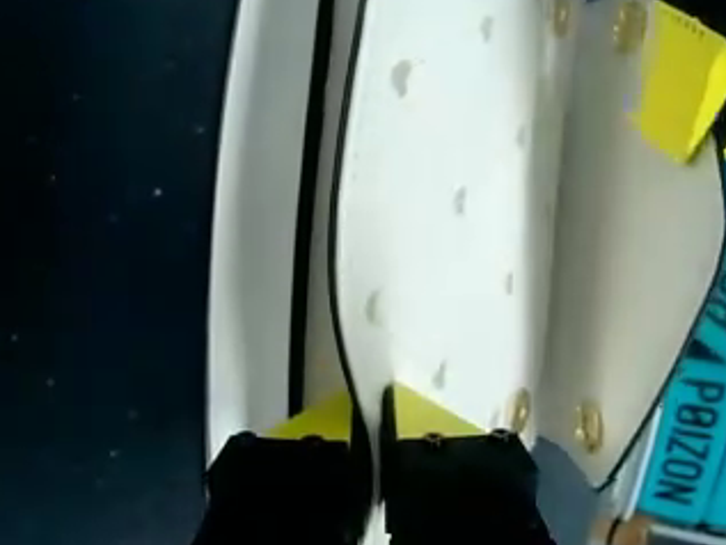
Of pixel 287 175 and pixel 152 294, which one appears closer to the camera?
pixel 152 294

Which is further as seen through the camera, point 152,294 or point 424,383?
point 424,383

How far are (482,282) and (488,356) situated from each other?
0.093 ft

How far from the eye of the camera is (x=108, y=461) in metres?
0.104

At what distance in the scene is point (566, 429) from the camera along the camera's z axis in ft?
0.577

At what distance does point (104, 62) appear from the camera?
0.090 m

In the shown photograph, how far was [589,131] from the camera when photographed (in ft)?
0.530

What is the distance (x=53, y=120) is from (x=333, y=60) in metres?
0.077

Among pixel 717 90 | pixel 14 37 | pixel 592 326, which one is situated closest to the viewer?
pixel 14 37

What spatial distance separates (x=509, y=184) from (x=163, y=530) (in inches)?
5.80

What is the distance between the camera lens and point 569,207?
171 mm

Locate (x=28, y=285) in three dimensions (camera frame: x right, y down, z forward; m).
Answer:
(-0.071, 0.005, 0.087)

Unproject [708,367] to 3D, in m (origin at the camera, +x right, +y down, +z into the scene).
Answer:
(0.631, 0.200, 0.723)

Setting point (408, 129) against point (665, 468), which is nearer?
point (408, 129)

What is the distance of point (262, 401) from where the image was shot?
0.130 m

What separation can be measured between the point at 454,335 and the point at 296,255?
0.050 m

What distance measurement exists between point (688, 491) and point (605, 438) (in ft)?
2.928

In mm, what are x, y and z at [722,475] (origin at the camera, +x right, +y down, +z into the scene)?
(688, 429, 699)

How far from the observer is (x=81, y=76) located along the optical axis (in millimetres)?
87

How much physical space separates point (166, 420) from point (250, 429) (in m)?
0.026

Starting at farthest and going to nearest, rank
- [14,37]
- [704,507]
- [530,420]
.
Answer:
[704,507], [530,420], [14,37]

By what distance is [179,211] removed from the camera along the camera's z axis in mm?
111

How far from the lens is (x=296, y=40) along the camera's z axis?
0.123 metres
